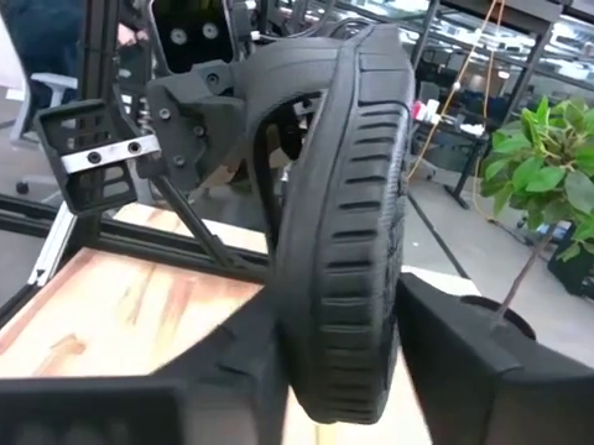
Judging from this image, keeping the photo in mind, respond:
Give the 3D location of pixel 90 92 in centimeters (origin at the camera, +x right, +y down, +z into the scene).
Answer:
(-27.8, -17.7, 55.4)

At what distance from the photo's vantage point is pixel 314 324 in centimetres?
8.1

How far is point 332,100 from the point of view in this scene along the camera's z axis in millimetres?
87

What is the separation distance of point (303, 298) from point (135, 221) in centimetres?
72.5

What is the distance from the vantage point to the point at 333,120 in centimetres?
8.5

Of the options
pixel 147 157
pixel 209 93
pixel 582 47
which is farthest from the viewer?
pixel 582 47

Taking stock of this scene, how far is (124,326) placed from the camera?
524 mm

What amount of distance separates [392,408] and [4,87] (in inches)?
180.71

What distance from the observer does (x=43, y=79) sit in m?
1.817

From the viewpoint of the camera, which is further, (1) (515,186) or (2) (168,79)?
(1) (515,186)

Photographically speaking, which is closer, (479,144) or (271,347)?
(271,347)

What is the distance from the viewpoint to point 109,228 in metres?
0.689

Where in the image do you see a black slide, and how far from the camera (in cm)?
(337, 211), 8.0 cm

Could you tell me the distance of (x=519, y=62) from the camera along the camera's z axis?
419.6 cm

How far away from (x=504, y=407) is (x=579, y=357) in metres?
2.821

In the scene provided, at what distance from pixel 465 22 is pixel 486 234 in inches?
88.64

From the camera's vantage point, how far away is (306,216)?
8.1 centimetres

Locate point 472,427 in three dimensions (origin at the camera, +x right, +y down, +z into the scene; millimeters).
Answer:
(29, 34, 65)
